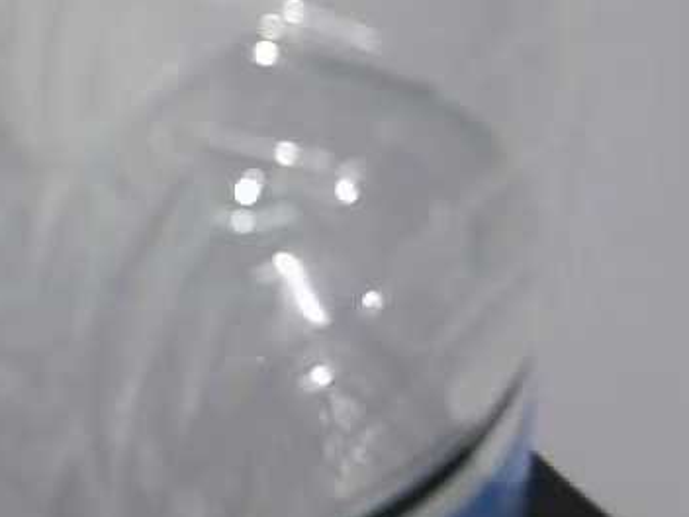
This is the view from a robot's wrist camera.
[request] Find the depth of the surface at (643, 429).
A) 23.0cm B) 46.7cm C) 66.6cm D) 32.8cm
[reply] D
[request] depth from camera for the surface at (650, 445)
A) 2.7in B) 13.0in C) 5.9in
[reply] B
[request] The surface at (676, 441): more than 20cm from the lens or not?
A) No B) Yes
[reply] B
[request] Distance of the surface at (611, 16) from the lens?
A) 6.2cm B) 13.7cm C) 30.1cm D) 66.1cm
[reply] C
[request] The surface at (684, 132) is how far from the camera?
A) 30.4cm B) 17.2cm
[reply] A
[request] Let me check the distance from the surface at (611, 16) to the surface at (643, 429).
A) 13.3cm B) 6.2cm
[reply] A
